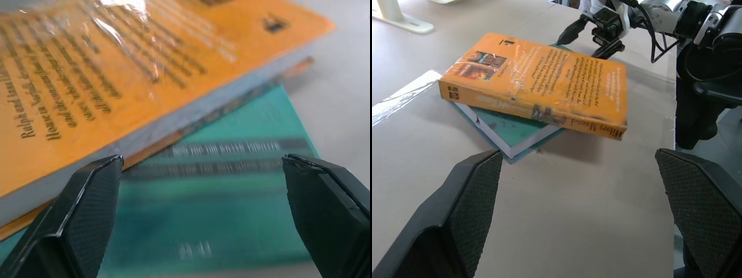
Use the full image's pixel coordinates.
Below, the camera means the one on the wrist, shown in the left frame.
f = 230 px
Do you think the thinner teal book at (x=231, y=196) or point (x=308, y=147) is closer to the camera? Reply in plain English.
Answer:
Between the thinner teal book at (x=231, y=196) and point (x=308, y=147), the one closer to the camera is the thinner teal book at (x=231, y=196).
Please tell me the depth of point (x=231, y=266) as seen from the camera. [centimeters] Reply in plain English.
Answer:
Point (x=231, y=266) lies at roughly 8.9 cm from the camera.
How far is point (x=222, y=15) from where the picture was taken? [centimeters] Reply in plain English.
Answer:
In this image, the depth of point (x=222, y=15) is roughly 17.0 cm.
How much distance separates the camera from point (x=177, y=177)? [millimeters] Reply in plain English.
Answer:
Point (x=177, y=177) has a depth from the camera of 116 mm.
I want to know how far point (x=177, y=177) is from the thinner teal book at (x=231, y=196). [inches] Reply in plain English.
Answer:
The estimated distance from the thinner teal book at (x=231, y=196) to point (x=177, y=177) is 1.1 in.
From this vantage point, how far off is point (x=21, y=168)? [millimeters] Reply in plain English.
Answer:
The distance between the lens and point (x=21, y=168) is 92 mm.
